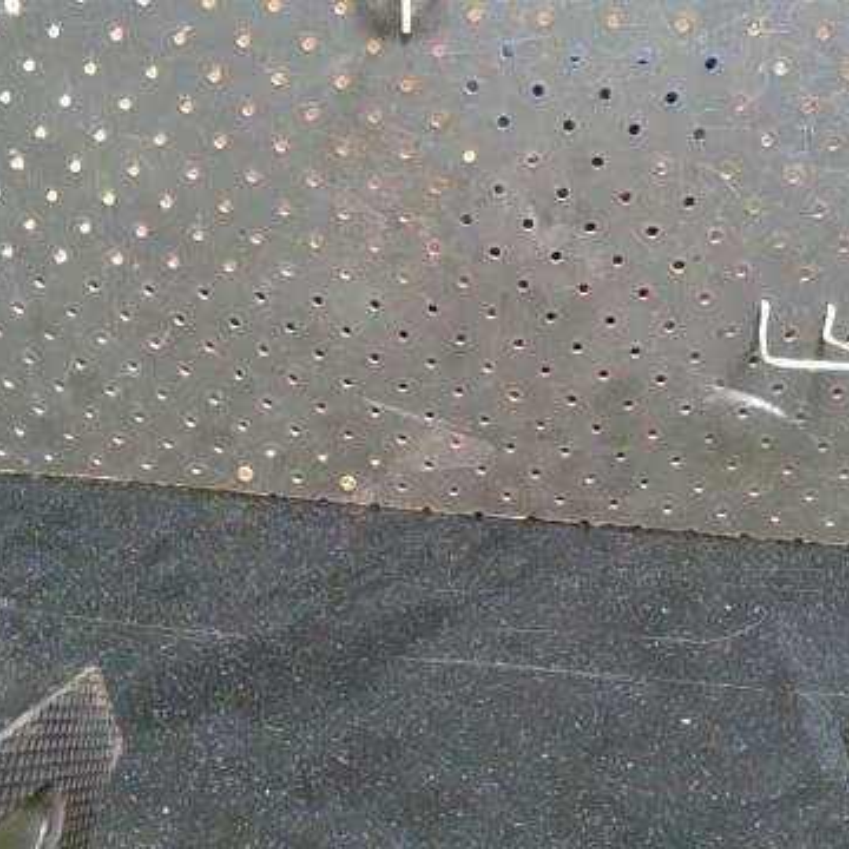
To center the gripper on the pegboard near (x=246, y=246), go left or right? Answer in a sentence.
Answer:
To center on the pegboard near (x=246, y=246), the arm must translate left.
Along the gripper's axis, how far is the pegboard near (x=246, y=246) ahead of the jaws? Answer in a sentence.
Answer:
In the pointing direction, the distance still to close between the jaws and the pegboard near (x=246, y=246) is 25.6 centimetres.
